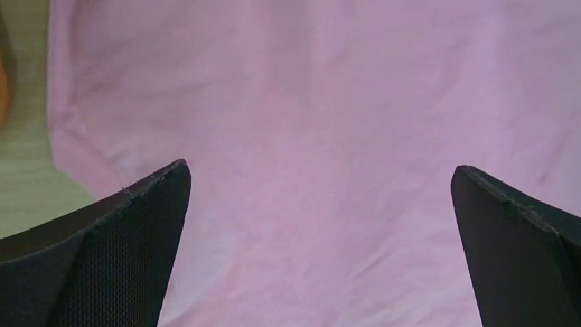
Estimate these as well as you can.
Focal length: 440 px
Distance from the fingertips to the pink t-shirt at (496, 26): 11.2 inches.
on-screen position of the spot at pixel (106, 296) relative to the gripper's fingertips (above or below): Below.
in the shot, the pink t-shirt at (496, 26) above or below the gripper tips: Above.
